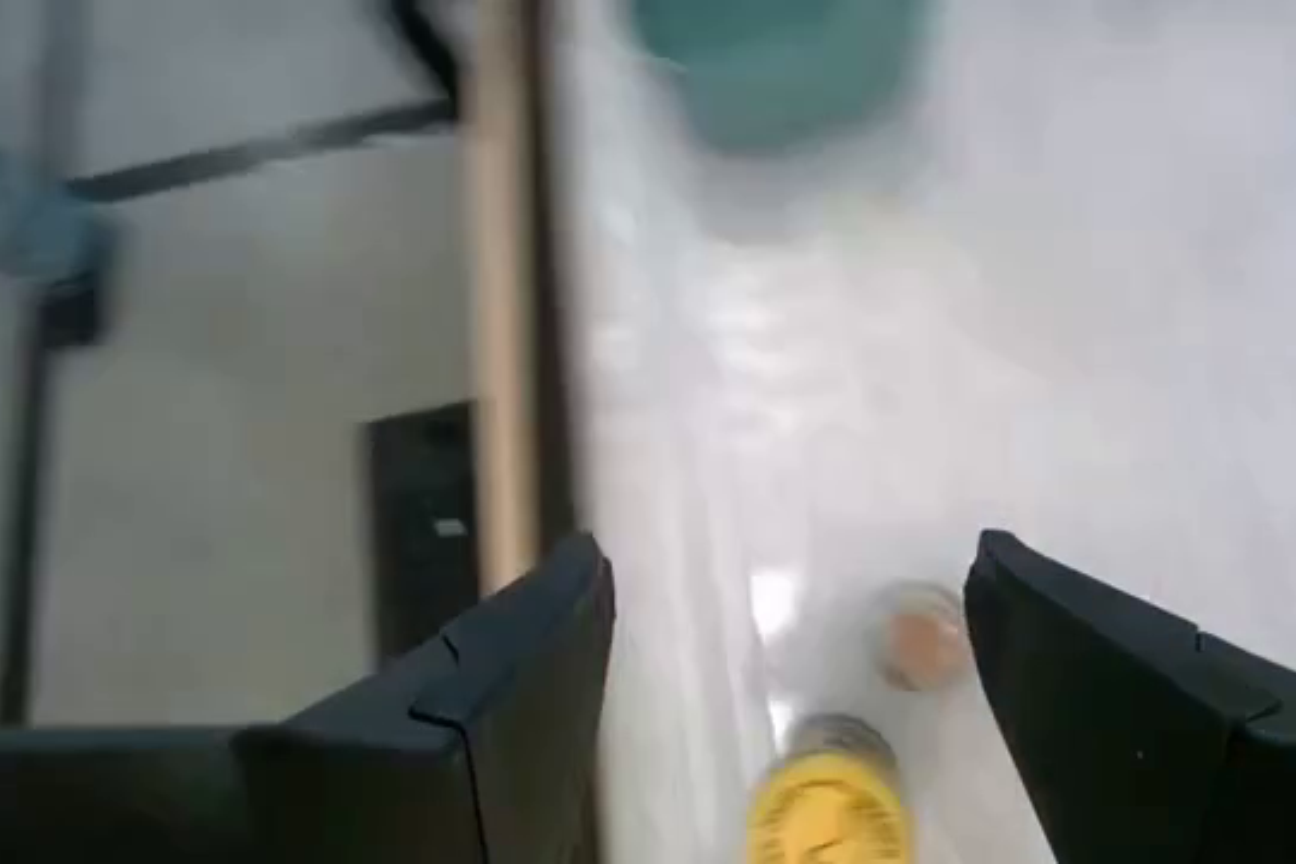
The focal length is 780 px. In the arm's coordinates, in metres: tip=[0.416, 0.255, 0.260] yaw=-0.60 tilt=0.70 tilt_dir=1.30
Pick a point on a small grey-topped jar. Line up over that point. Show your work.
Small grey-topped jar: at (922, 637)
Where the gripper would land: (881, 642)
Offset right in the image ≈ 0.014 m
Offset up in the image ≈ 0.001 m
Image right, in the arm's axes = (cos(yaw), sin(yaw)) = (cos(-0.60), sin(-0.60)) = (0.825, -0.565)
Image up, in the arm's axes = (-sin(yaw), cos(yaw)) = (0.565, 0.825)
Move = offset right × image right + offset up × image up = 0.014 × (0.825, -0.565) + 0.001 × (0.565, 0.825) = (0.012, -0.007) m
Goal = tip + move = (0.416, 0.255) + (0.012, -0.007) = (0.428, 0.248) m
Length of the move = √(0.012² + (-0.007)²) = 0.014 m
Lined up to begin with (within 0.02 m)? 0.014 < 0.02, so yes
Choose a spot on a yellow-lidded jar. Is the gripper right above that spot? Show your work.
Yellow-lidded jar: at (824, 802)
Where the gripper would land: (881, 642)
Offset right in the image ≈ -0.015 m
Offset up in the image ≈ -0.047 m
Image right, in the arm's axes = (cos(yaw), sin(yaw)) = (cos(-0.60), sin(-0.60)) = (0.825, -0.565)
Image up, in the arm's axes = (-sin(yaw), cos(yaw)) = (0.565, 0.825)
Move = offset right × image right + offset up × image up = -0.015 × (0.825, -0.565) + (-0.047) × (0.565, 0.825) = (-0.039, -0.030) m
Goal = tip + move = (0.416, 0.255) + (-0.039, -0.030) = (0.377, 0.225) m
Length of the move = √((-0.039)² + (-0.030)²) = 0.049 m
Lined up (within 0.02 m)? 0.049 ≥ 0.02, so no
